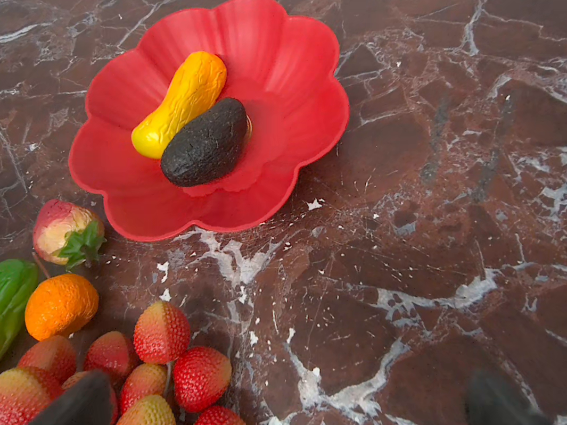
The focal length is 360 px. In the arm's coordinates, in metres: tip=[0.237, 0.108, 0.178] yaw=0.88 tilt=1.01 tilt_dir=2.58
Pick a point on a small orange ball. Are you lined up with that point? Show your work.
Small orange ball: at (61, 307)
Spot straight below the gripper: (334, 398)
Error right in the picture ≈ -0.195 m
Error up in the picture ≈ 0.057 m
Picture right, in the arm's axes = (cos(yaw), sin(yaw)) = (cos(0.88), sin(0.88)) = (0.637, 0.771)
Picture up, in the arm's axes = (-sin(yaw), cos(yaw)) = (-0.771, 0.637)
Move = error right · picture right + error up · picture up = -0.195 · (0.637, 0.771) + 0.057 · (-0.771, 0.637) = (-0.168, -0.114) m
Target = tip + move = (0.237, 0.108) + (-0.168, -0.114) = (0.069, -0.006) m
Length of the move = √((-0.168)² + (-0.114)²) = 0.203 m
Lined up (within 0.02 m)? 0.203 ≥ 0.02, so no
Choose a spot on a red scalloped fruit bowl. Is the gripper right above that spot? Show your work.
Red scalloped fruit bowl: at (278, 50)
Spot straight below the gripper: (334, 398)
Error right in the picture ≈ -0.033 m
Error up in the picture ≈ 0.289 m
Picture right, in the arm's axes = (cos(yaw), sin(yaw)) = (cos(0.88), sin(0.88)) = (0.637, 0.771)
Picture up, in the arm's axes = (-sin(yaw), cos(yaw)) = (-0.771, 0.637)
Move = error right · picture right + error up · picture up = -0.033 · (0.637, 0.771) + 0.289 · (-0.771, 0.637) = (-0.244, 0.159) m
Target = tip + move = (0.237, 0.108) + (-0.244, 0.159) = (-0.007, 0.267) m
Length of the move = √((-0.244)² + 0.159²) = 0.291 m
Lined up (within 0.02 m)? 0.291 ≥ 0.02, so no
